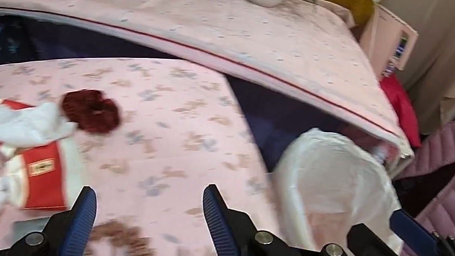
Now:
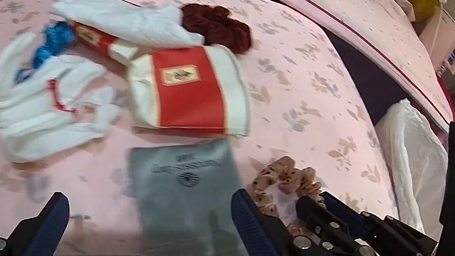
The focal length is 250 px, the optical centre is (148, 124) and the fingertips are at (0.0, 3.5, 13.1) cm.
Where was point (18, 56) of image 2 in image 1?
out of view
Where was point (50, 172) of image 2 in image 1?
out of view
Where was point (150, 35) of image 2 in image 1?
[18, 140]
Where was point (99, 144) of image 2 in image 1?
out of view
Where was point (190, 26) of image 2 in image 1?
[66, 115]
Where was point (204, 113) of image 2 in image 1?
[53, 195]
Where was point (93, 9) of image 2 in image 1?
out of view
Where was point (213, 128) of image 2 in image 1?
[58, 206]
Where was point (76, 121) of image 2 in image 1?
out of view
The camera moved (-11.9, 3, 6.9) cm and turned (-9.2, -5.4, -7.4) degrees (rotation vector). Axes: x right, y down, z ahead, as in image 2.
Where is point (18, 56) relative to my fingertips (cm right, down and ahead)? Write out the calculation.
Same point in image 1: out of view, so can't triangulate
Depth: about 17.4 cm
Right of the camera: about -10.3 cm
Down from the camera: about -5.4 cm
From the fingertips = (right, down, depth) - fingertips = (-10.3, -5.4, 17.4) - (0.0, 3.5, 13.1) = (-10.3, -8.9, 4.3) cm
If I closed now, would that point be between the fingertips? no
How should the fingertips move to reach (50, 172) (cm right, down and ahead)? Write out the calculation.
Same point in image 1: out of view, so can't triangulate
Depth: about 17.2 cm
Right of the camera: about -7.2 cm
Down from the camera: about 3.5 cm
From the fingertips = (right, down, depth) - fingertips = (-7.2, 3.5, 17.2) - (0.0, 3.5, 13.1) = (-7.2, 0.0, 4.1) cm
If I closed now, would that point be between the fingertips? no
